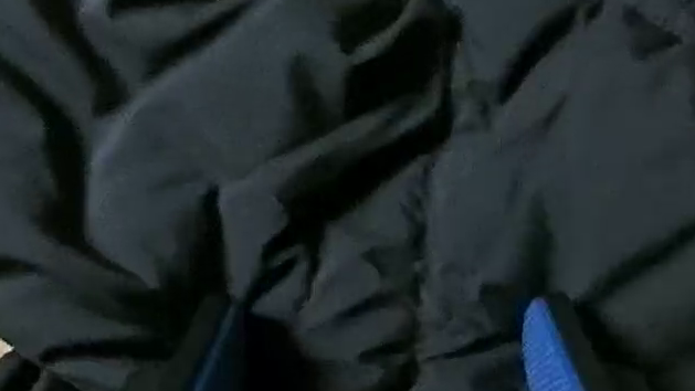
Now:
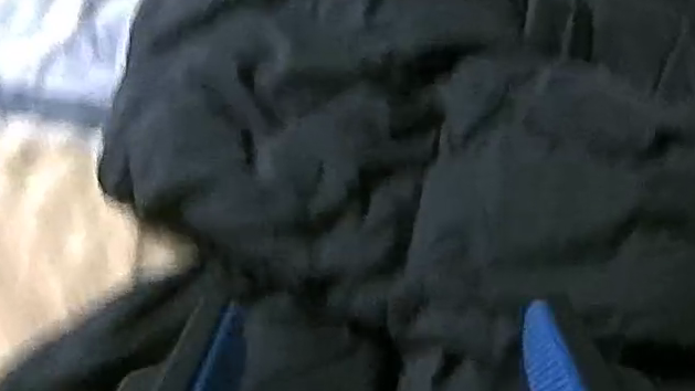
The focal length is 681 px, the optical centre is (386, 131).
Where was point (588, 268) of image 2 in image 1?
out of view
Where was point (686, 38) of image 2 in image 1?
out of view
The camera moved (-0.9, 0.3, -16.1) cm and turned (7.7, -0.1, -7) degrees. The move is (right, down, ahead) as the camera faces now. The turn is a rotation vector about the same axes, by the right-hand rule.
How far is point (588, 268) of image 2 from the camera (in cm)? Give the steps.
Match in image 1: out of view, so can't triangulate
Depth by eye ≈ 26.0 cm
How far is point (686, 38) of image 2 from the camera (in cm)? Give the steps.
Match in image 1: out of view, so can't triangulate
Depth by eye ≈ 48.2 cm
